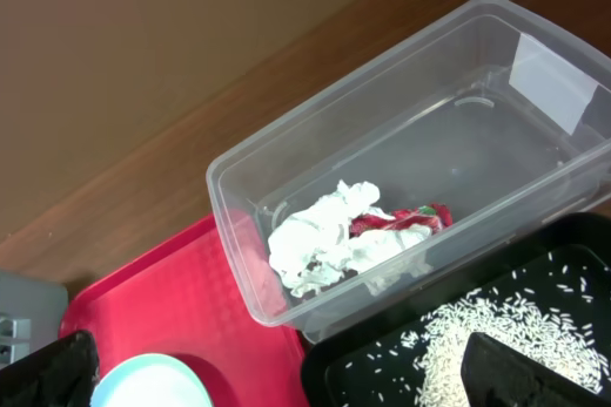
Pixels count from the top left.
**Question:** What's the lateral misalignment of the black tray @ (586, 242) relative to the jaws?
(A) left by 24.8 cm
(B) right by 24.8 cm
**Answer:** B

**Question:** Distance the end effector must still advance to draw even with the black tray?
(A) 13.6 cm
(B) 19.8 cm
**Answer:** B

